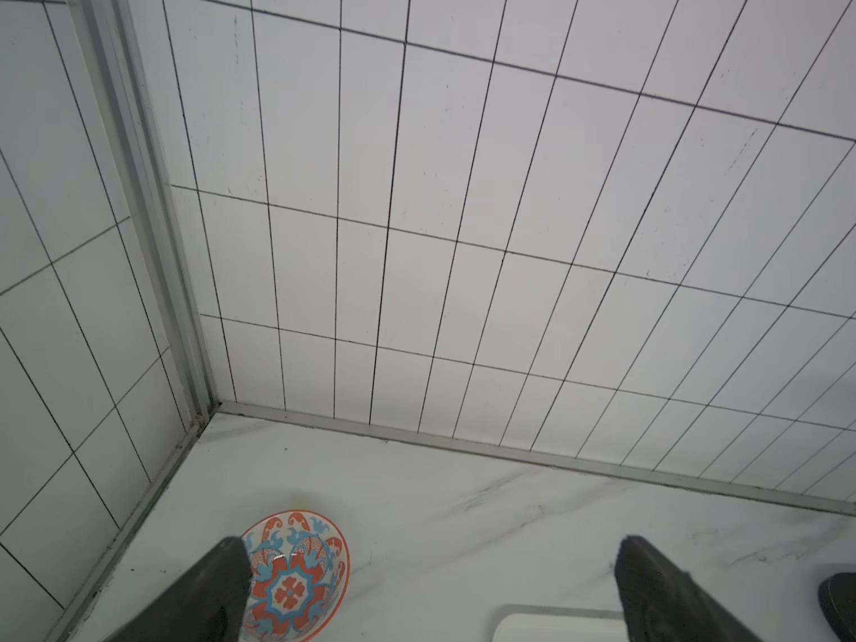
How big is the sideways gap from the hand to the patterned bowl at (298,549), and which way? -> 135mm to the left
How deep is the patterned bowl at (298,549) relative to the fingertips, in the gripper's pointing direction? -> 206mm
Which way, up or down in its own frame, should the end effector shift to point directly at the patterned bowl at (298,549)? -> down
